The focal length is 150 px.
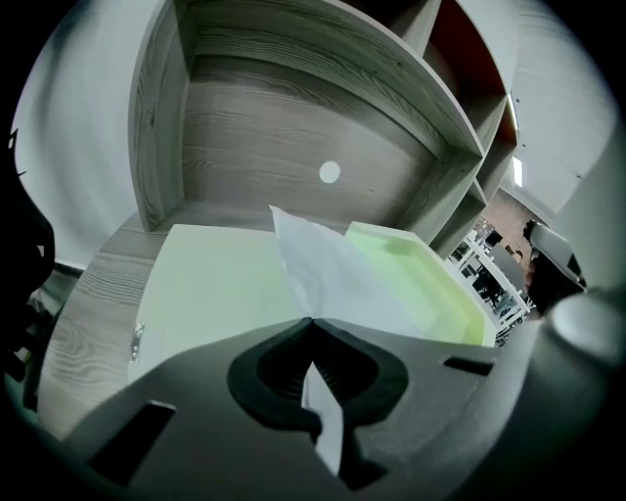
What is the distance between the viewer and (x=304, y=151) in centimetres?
26.5

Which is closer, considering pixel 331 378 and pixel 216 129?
pixel 331 378

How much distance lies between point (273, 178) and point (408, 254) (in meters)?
0.382

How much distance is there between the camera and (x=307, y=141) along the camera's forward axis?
9.96 inches

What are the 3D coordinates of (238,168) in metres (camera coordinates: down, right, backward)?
(-0.161, -0.149, -0.256)

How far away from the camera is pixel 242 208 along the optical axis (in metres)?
0.313

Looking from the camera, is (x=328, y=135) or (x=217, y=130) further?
(x=328, y=135)

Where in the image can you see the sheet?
(333,275)

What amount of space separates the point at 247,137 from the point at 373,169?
28.6 cm

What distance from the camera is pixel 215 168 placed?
0.242 metres

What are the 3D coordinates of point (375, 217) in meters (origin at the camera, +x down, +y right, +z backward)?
(-0.097, 0.192, -0.429)

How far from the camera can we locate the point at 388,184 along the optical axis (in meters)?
0.359

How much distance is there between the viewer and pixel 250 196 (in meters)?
0.301

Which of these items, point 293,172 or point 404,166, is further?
point 404,166

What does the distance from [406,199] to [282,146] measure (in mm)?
389

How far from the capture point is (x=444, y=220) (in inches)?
12.40

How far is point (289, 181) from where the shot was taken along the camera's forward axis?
302mm

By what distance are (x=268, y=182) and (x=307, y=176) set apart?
8.5 centimetres

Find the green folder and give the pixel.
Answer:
[206,285]
